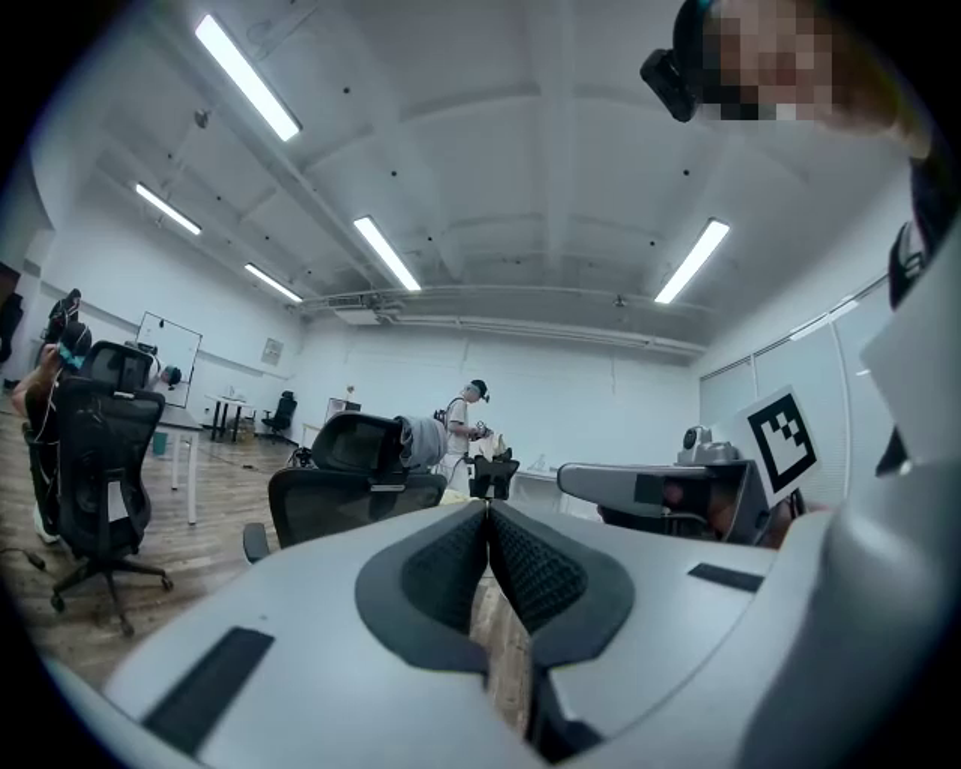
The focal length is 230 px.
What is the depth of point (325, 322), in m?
5.038
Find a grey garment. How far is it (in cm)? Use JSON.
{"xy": [422, 436], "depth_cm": 52.7}
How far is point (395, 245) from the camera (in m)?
3.252
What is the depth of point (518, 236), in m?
2.970
